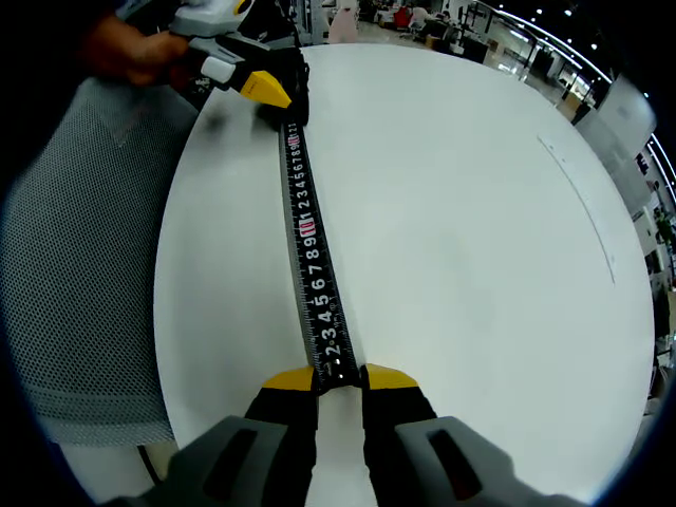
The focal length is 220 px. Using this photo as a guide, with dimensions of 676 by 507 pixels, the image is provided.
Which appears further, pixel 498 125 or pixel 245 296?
pixel 498 125

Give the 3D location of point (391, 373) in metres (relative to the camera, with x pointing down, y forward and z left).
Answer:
(0.053, 0.095, -0.024)

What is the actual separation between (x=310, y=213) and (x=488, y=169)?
0.663 feet

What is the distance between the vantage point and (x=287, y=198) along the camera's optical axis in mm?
157

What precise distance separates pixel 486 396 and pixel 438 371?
5.0cm

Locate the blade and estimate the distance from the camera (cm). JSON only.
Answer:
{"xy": [310, 239], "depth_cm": 14.1}

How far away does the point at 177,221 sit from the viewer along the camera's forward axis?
0.169 metres

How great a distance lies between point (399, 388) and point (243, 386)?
0.103 meters

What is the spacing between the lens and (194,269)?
0.152 meters

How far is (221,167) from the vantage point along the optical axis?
192 mm

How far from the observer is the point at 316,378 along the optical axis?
0.327 ft

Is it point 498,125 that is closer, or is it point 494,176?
point 494,176

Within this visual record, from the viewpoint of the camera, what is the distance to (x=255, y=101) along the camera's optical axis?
0.802ft

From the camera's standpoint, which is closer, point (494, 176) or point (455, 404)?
point (455, 404)

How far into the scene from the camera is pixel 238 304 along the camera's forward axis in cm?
14.2

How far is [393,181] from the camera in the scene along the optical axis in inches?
7.11

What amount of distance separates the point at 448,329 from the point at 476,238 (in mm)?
81

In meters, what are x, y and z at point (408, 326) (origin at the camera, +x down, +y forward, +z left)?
(0.043, 0.137, -0.044)
